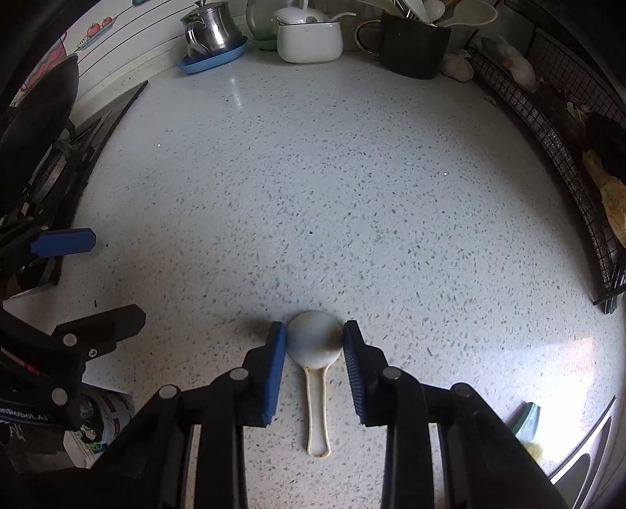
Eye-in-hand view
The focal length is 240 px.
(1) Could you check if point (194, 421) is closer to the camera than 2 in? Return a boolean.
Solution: False
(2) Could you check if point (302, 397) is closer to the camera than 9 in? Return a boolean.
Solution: True
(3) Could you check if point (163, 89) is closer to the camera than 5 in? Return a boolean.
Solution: False
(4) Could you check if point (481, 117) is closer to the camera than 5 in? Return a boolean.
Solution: False
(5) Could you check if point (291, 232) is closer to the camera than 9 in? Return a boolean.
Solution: True
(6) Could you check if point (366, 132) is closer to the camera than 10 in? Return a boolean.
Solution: True
